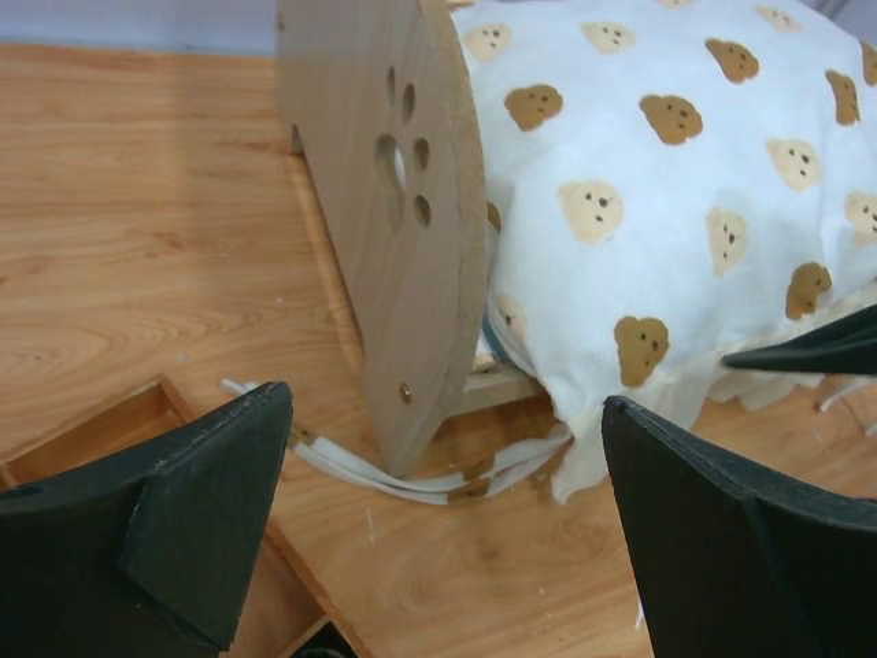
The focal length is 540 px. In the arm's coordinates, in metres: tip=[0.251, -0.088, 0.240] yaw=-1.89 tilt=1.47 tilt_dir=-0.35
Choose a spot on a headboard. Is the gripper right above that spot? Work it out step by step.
Headboard: pixel (373, 78)
Spot straight below the gripper: (355, 559)
Gap right in the image ~ -0.035 m, after correcting for the viewing angle (in raw pixels, the point is right of the landing spot)
Gap up in the image ~ 0.182 m
Image right, in the arm's axes = (cos(yaw), sin(yaw)) = (cos(-1.89), sin(-1.89)) = (-0.314, -0.949)
Image up, in the arm's axes = (-sin(yaw), cos(yaw)) = (0.949, -0.314)
Move = gap right * image right + gap up * image up = -0.035 * (-0.314, -0.949) + 0.182 * (0.949, -0.314) = (0.184, -0.024) m
Target = tip + move = (0.251, -0.088) + (0.184, -0.024) = (0.435, -0.112) m
Length of the move = sqrt(0.184**2 + (-0.024)**2) = 0.186 m
Lined up (within 0.02 m)? 0.186 >= 0.02, so no
